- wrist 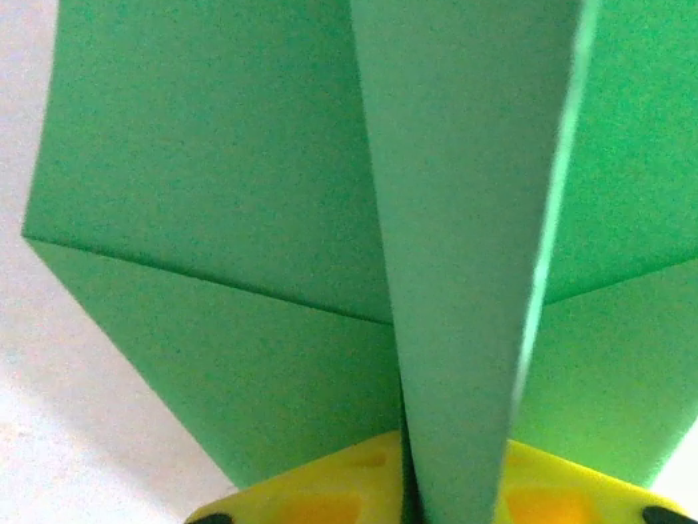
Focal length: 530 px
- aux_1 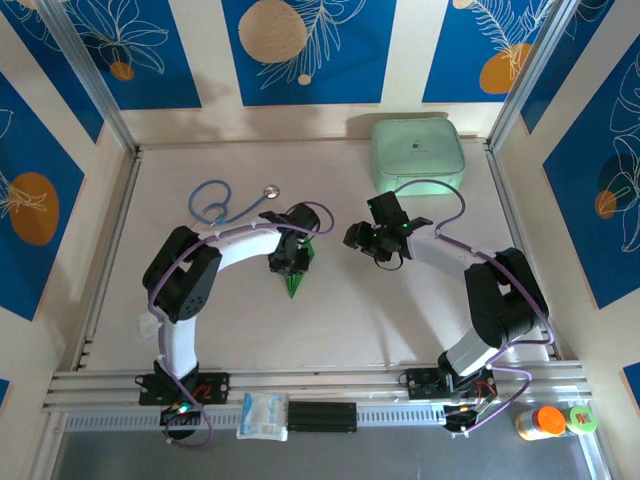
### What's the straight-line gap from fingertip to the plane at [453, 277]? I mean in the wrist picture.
Close to 2.2 inches.

